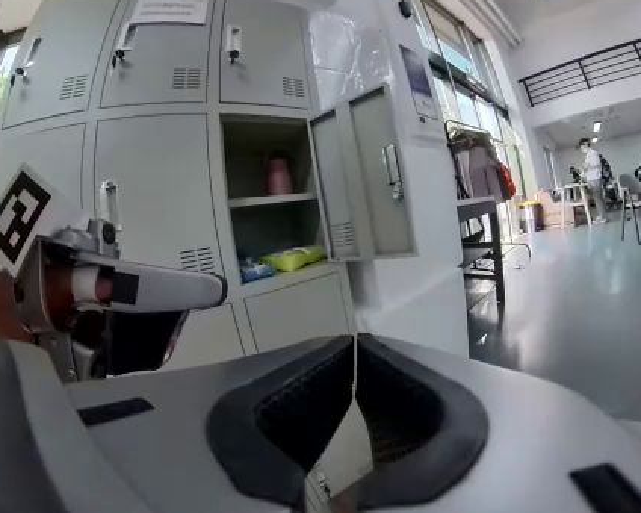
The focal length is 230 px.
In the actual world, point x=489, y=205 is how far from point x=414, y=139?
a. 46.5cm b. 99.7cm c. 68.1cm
c.
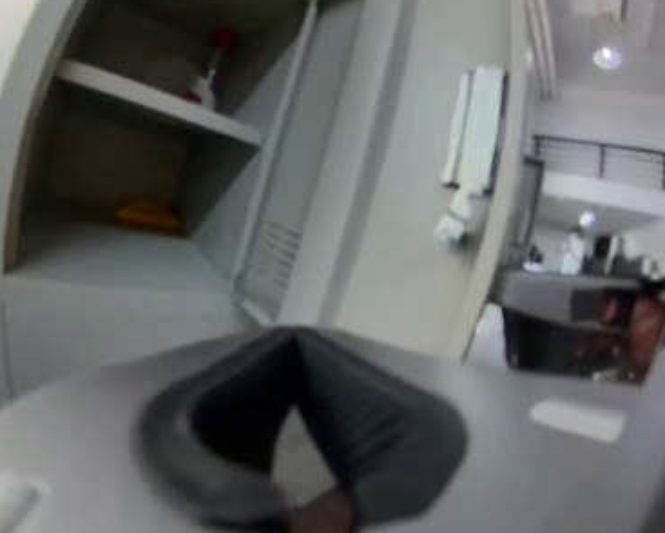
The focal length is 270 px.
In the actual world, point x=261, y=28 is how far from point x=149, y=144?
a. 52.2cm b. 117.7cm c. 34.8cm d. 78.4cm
c.
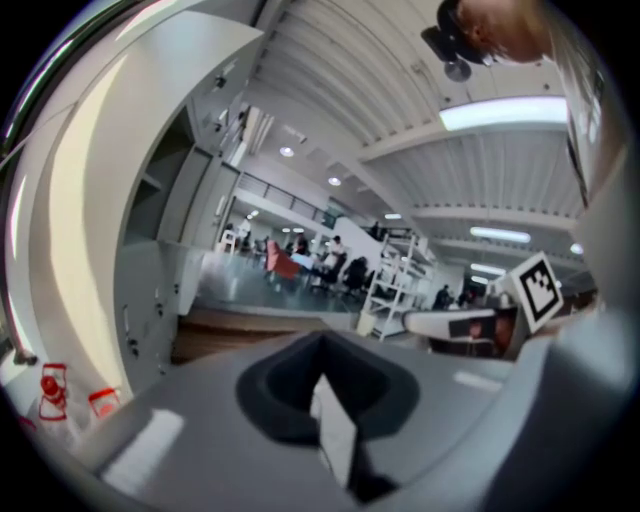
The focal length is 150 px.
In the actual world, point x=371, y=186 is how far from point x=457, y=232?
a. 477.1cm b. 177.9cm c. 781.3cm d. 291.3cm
d.
